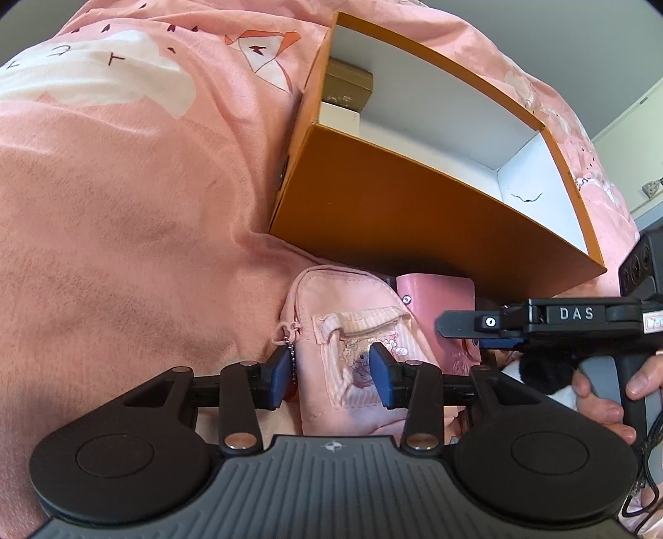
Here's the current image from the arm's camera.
From the viewpoint of this shot, is the spot at (507, 67) under 14 in away? Answer: no
Need depth of the spot at (160, 73) from the camera. Answer: roughly 6.0 in
Is it the case that the spot at (217, 138) is closer to the camera than the spot at (554, 146)? Answer: yes
Determine the additional camera distance of the spot at (179, 55) over the spot at (100, 179). Answer: roughly 3.6 in
How far away does the spot at (269, 247) sit from the point where this was shot? Answer: roughly 8.3 in
